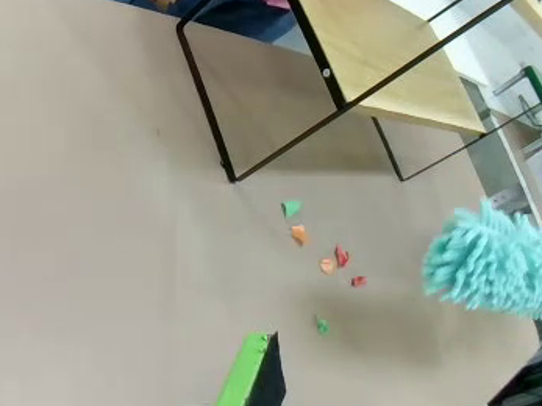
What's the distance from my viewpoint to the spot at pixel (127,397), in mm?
476 mm

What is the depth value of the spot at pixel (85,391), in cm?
43.6 cm

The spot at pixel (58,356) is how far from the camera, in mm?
430 mm

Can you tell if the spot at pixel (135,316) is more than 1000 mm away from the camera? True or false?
false

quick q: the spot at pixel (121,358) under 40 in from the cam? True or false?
true

